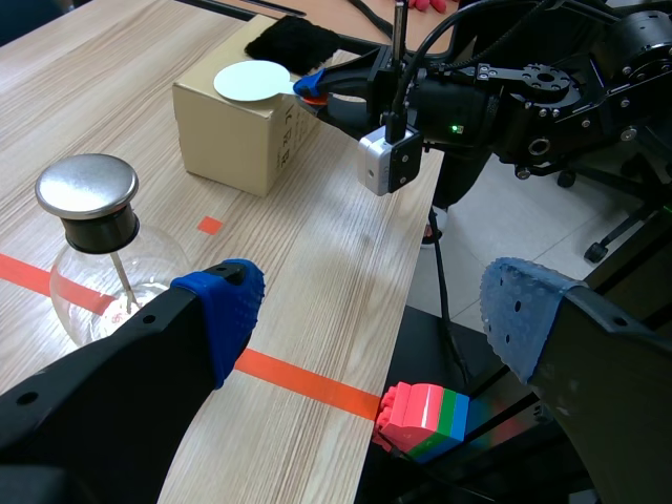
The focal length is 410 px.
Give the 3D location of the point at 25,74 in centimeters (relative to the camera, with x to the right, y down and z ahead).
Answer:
(-39.2, -23.4, 51.1)

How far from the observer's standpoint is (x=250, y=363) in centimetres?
33.3

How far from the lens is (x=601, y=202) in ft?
5.660

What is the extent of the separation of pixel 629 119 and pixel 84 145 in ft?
1.689

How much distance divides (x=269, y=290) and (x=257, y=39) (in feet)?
0.855

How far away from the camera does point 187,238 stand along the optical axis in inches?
15.63

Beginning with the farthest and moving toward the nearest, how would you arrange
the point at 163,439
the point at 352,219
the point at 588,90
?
the point at 352,219 > the point at 588,90 > the point at 163,439

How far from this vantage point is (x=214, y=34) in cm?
63.9

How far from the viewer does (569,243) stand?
1540 mm

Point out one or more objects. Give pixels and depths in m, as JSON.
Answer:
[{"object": "coloured block", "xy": [421, 416], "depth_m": 0.284}, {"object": "white disc", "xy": [252, 79], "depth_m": 0.392}]

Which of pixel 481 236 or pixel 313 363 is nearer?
pixel 313 363

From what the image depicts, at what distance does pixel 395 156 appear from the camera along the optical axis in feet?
0.907

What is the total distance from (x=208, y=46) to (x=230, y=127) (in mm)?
315

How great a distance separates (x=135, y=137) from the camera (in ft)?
1.551

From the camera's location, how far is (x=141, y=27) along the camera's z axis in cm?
61.7

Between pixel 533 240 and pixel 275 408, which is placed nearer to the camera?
pixel 275 408

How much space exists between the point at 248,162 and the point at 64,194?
0.707 ft

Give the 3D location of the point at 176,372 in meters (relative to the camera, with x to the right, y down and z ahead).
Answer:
(-0.036, 0.025, 0.092)
